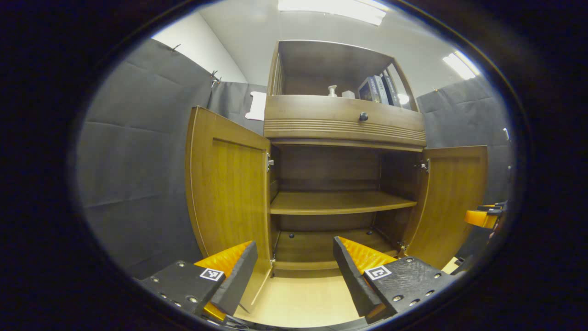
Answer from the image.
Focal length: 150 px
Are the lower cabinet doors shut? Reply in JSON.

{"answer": "no"}

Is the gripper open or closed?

The gripper is open.

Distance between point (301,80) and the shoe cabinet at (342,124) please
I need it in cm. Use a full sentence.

Point (301,80) and the shoe cabinet at (342,124) are 29.1 centimetres apart.

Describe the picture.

A fisheye view shows a gripper's two jaws in front of a wooden cabinet, with dark sheeting on the walls around it.

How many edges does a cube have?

12 edges

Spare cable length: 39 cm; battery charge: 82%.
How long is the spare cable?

39 cm

